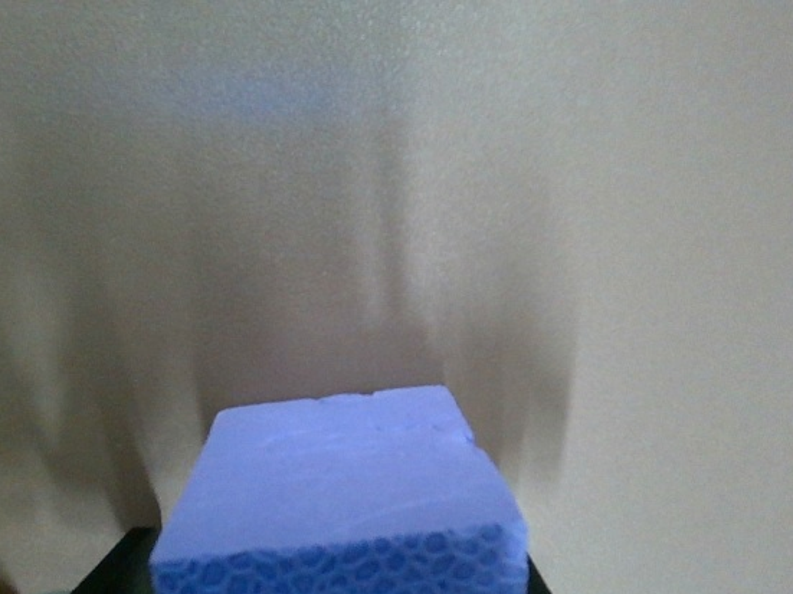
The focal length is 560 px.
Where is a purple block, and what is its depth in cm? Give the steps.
Position in the image: (343, 545)
Edges: (160, 538), (526, 538)
Apparent size = 526 - 160 = 366 px
Real size ≈ 5.8 cm
Distance from the camera = focal length * real size / apparent size = 560 * 5.8 / 366 = 8.9 cm
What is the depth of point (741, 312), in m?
0.143
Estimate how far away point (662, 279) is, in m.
0.139
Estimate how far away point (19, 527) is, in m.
0.145
